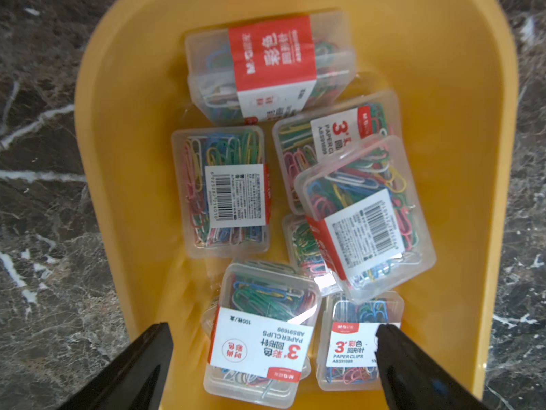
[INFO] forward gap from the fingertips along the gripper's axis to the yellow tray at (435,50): 5 centimeters.
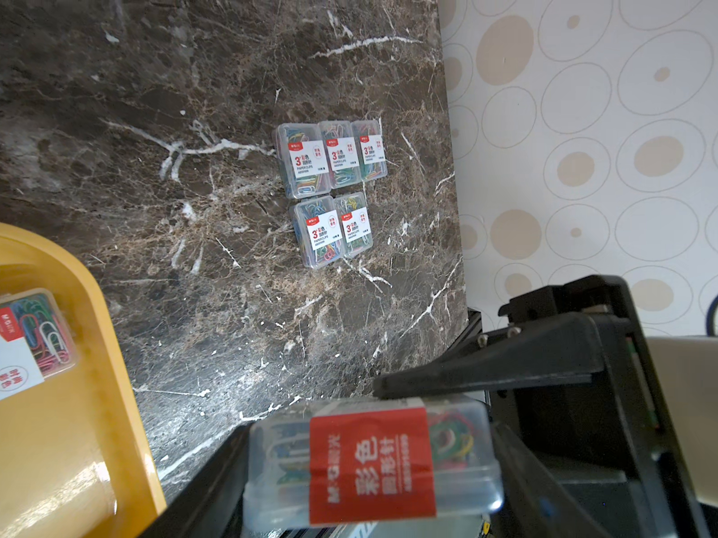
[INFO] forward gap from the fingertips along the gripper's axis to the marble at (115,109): 18 centimeters.
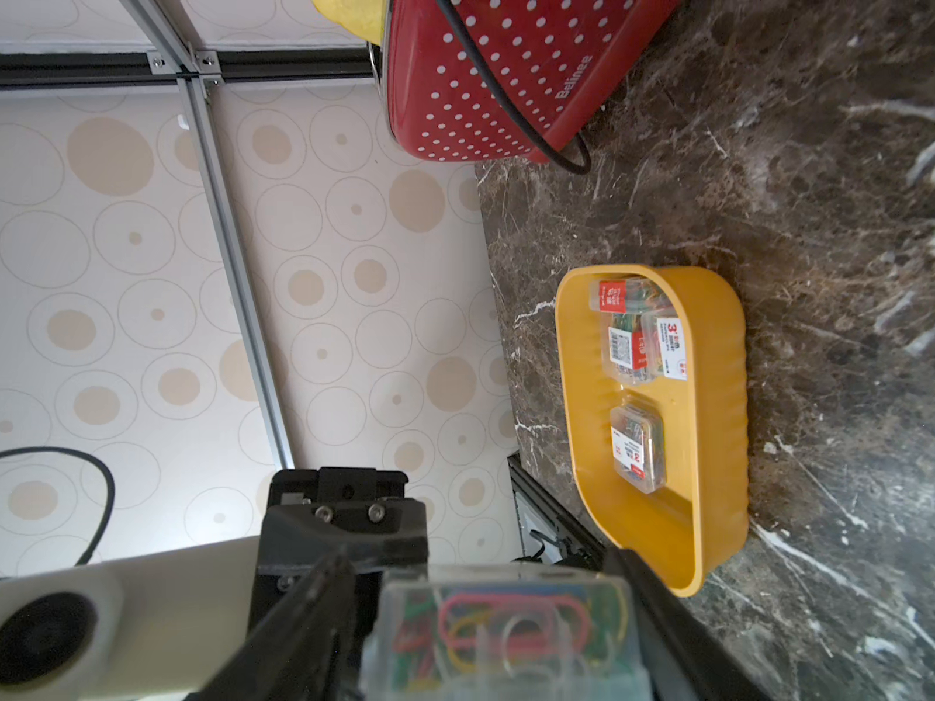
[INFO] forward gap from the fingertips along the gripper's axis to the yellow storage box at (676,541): 18 centimeters.
